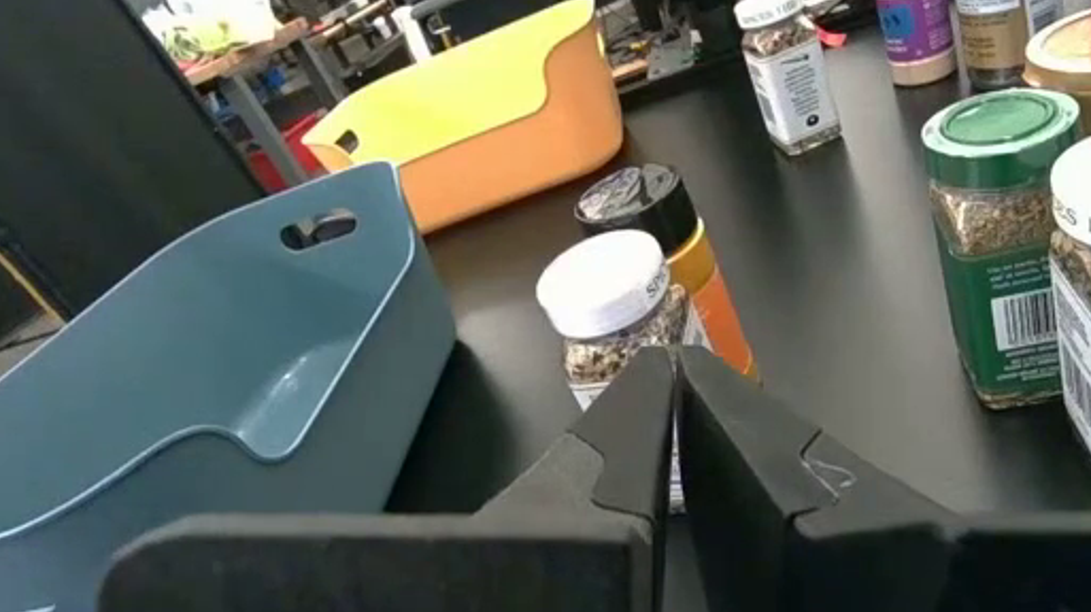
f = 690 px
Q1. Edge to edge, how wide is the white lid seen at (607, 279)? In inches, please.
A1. Edge to edge, the white lid seen at (607, 279) spans 1.6 inches.

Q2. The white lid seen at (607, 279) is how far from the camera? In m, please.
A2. Relative to the camera, the white lid seen at (607, 279) sits at a depth of 0.227 meters.

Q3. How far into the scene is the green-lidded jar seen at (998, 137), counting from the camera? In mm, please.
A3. From the lens, the green-lidded jar seen at (998, 137) is about 206 millimeters away.

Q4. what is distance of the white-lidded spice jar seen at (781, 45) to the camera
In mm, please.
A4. The distance from the camera to the white-lidded spice jar seen at (781, 45) is 453 millimeters.

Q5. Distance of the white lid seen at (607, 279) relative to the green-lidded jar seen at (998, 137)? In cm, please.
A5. The vector from the green-lidded jar seen at (998, 137) to the white lid seen at (607, 279) has a length of 12.8 centimeters.

